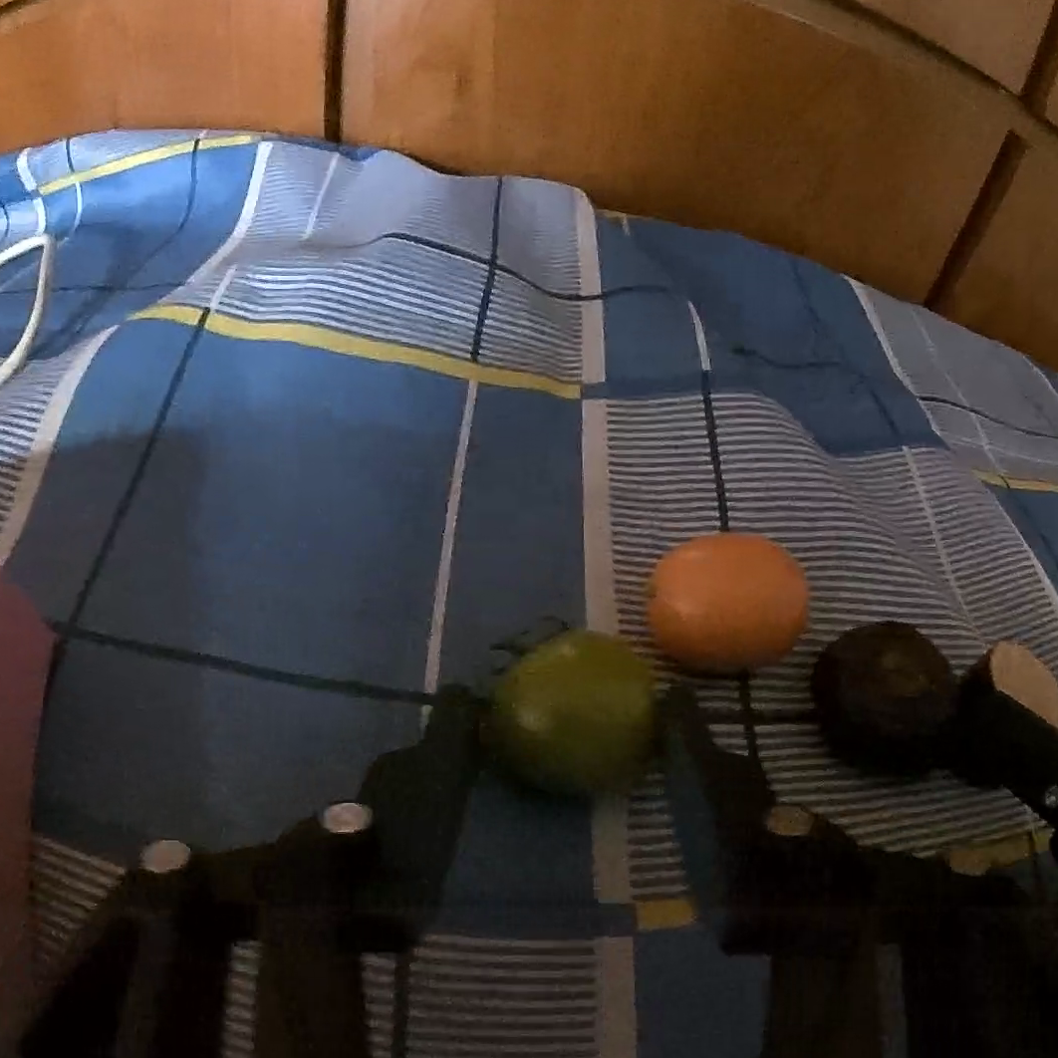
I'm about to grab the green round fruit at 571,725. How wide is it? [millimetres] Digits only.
30
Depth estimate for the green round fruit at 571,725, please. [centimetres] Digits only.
11
